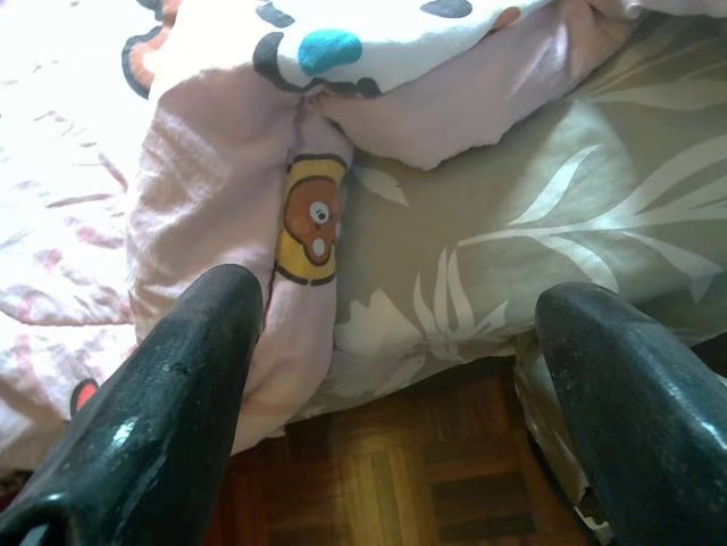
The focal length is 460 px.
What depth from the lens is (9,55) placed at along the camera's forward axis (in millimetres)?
384

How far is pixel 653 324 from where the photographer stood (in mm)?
74

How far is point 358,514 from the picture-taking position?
25.67 inches

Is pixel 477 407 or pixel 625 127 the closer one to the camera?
pixel 625 127

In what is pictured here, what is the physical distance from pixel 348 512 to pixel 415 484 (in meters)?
0.11

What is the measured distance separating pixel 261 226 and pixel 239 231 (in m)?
0.01

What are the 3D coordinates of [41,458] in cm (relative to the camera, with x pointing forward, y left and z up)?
(33.0, 23.5, -13.6)

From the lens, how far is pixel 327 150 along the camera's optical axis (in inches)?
10.07

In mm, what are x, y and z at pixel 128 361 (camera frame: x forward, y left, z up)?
(65, 34, -13)

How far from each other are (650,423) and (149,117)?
225mm

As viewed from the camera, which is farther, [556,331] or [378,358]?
[378,358]

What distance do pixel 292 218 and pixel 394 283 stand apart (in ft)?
0.25

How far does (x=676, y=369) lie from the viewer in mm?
64

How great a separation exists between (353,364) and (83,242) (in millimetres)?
205

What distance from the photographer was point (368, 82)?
21.7 cm

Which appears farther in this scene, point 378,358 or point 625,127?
point 378,358

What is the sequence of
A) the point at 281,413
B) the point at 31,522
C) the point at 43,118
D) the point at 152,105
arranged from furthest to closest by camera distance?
the point at 43,118 → the point at 281,413 → the point at 152,105 → the point at 31,522

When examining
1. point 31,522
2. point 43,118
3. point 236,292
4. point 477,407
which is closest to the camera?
point 31,522

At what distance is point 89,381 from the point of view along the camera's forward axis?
0.966 ft

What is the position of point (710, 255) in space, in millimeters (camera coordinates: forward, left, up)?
(248, -193, 10)

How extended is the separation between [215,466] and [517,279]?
0.751 feet

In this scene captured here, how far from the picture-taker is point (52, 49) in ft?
1.24

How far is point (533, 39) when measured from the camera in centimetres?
23.9
